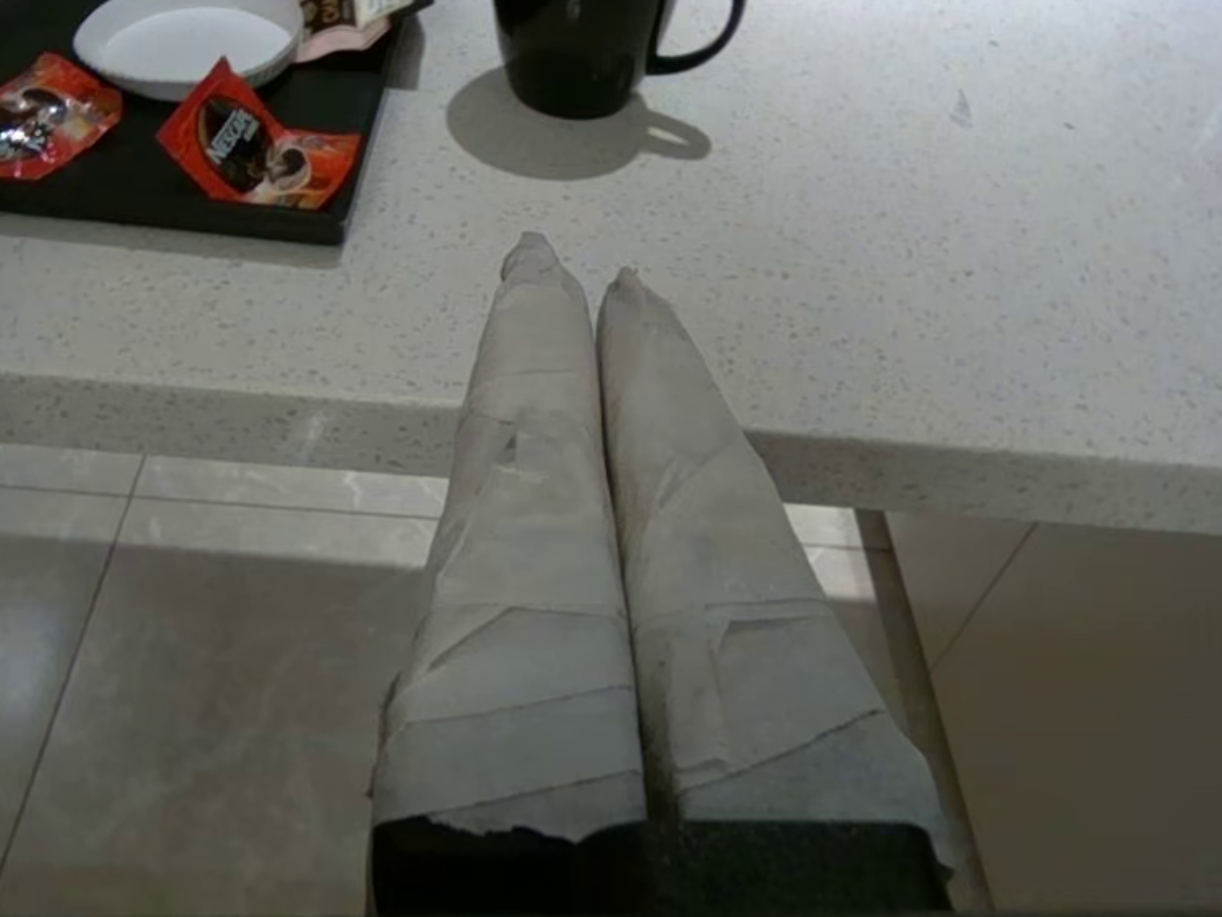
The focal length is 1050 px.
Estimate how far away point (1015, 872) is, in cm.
95.0
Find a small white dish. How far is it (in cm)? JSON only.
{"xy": [155, 36], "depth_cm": 45.3}
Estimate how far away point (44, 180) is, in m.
0.387
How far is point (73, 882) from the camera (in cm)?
101.9
